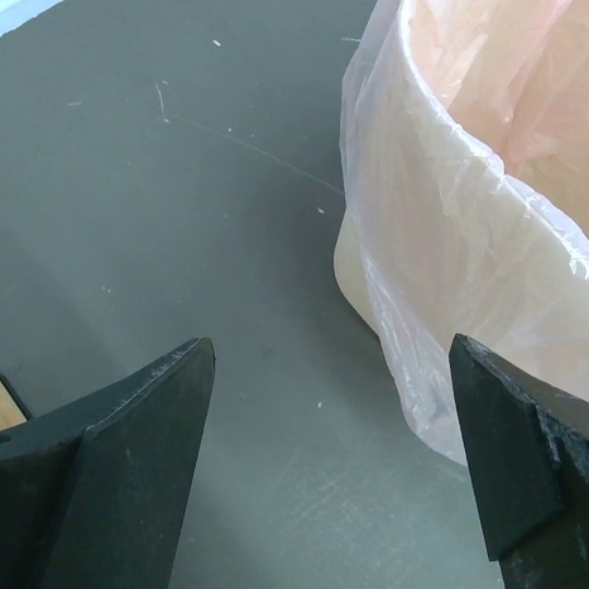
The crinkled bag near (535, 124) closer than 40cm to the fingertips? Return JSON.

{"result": true}

